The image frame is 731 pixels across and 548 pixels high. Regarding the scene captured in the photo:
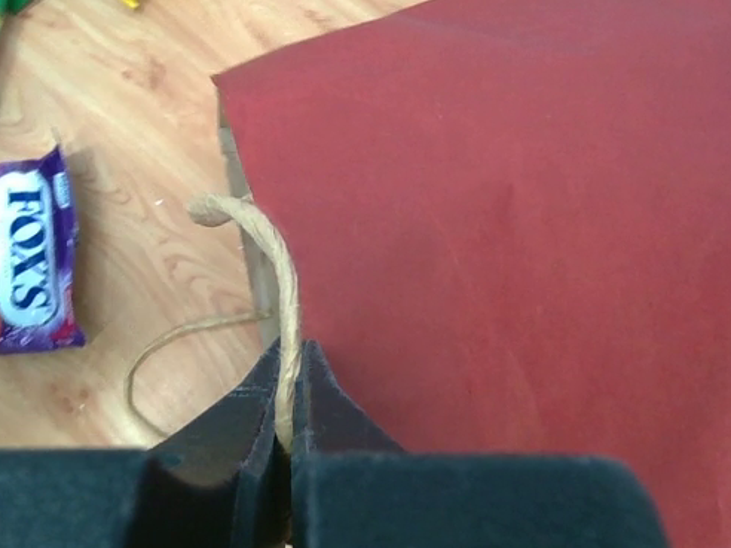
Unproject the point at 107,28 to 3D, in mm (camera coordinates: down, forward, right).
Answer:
(-177, 403, -186)

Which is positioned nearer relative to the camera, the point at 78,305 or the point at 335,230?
the point at 335,230

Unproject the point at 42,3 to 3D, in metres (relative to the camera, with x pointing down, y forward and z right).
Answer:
(-0.200, 0.406, -0.238)

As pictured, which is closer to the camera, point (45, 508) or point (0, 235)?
point (45, 508)

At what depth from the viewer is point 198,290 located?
0.350m

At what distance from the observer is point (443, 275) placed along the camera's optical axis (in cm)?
21.8

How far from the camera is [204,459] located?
0.073 m

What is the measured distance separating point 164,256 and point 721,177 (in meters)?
0.296

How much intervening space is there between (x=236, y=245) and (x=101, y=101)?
0.145 metres

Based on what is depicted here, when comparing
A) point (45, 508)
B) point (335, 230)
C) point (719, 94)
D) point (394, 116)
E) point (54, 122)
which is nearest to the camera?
point (45, 508)

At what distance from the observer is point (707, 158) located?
0.257 metres

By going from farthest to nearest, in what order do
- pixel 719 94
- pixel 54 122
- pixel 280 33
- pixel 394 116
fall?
pixel 280 33
pixel 54 122
pixel 719 94
pixel 394 116

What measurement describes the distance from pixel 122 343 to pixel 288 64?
195mm

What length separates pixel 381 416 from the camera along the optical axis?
190 millimetres

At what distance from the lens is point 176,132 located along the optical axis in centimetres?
38.1

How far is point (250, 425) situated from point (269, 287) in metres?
0.264

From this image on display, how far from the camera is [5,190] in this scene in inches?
12.91

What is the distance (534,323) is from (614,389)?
3.9 centimetres

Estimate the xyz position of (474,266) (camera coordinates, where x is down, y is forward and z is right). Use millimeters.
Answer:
(-3, 223, 41)

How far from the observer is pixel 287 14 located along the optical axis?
41.5 centimetres

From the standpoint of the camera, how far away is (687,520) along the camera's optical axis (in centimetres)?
21.4

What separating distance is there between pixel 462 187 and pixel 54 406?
26.3 centimetres

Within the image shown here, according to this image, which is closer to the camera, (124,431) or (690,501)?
(690,501)
